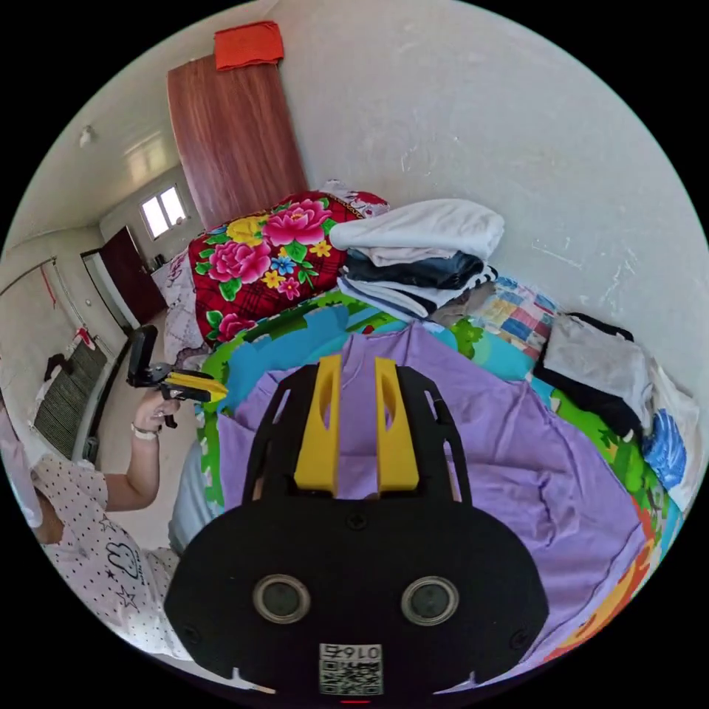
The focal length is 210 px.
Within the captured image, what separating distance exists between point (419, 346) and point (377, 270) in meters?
0.208

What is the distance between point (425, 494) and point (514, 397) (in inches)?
12.67

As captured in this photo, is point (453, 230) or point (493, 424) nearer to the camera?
point (493, 424)

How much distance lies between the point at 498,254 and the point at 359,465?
2.324ft

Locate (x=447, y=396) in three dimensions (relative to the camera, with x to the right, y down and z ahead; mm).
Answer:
(145, 59, 310)

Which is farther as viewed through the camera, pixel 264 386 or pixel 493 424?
pixel 264 386

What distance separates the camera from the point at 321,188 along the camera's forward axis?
0.779 m

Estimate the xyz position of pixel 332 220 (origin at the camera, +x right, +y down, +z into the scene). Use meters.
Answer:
(-0.086, -0.488, 0.633)

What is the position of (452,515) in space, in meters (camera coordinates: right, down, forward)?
(0.026, 0.043, 0.044)

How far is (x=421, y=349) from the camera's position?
41.9 cm

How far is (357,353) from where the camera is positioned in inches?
17.45

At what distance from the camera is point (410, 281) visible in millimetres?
436

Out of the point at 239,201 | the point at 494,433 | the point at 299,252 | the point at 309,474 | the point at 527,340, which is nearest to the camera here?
the point at 309,474

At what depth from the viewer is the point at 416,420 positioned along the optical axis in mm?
78

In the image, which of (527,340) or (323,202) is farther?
(323,202)

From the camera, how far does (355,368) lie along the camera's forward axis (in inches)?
16.09

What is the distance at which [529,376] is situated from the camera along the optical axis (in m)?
0.319

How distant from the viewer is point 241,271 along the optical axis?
56.1 cm

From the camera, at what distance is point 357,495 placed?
0.228m

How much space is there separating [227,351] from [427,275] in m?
0.552

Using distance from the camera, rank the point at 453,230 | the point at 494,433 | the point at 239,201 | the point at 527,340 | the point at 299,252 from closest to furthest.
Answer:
the point at 494,433 < the point at 453,230 < the point at 527,340 < the point at 299,252 < the point at 239,201

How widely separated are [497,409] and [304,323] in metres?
0.491

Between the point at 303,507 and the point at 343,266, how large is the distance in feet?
2.025
